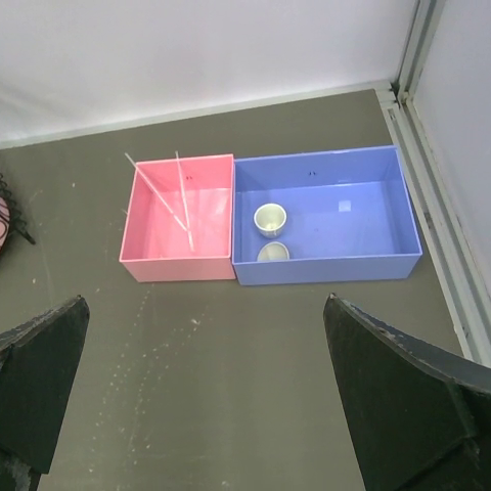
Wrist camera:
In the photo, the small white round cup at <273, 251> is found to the right of the gripper.
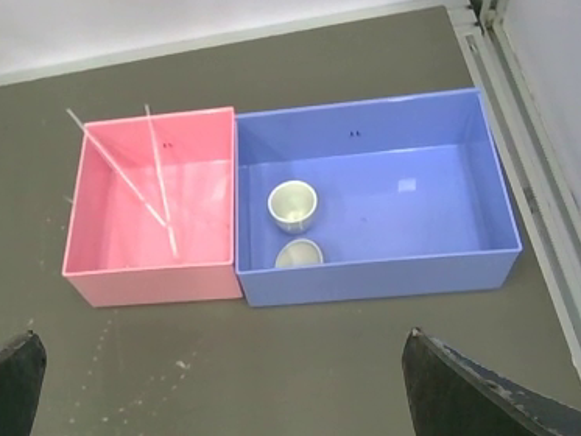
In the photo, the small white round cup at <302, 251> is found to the right of the gripper.
